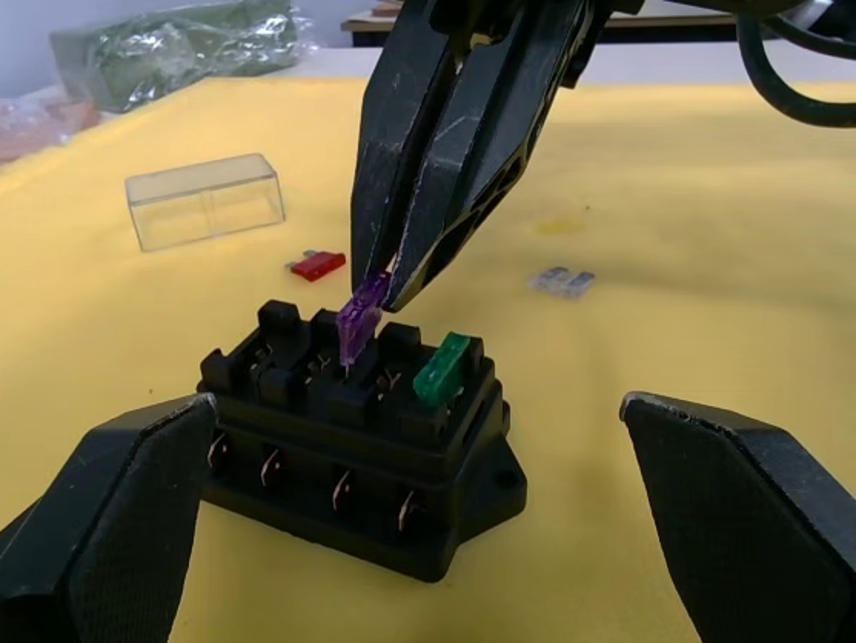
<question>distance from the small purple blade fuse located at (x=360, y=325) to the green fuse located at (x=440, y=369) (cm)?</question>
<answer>It comes to 2.1 centimeters.</answer>
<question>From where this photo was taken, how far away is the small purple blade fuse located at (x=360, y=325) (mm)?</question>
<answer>Maybe 133 millimeters.</answer>
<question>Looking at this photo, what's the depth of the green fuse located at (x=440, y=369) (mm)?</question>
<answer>124 millimeters or so.</answer>
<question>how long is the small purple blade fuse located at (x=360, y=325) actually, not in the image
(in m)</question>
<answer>around 0.021 meters</answer>
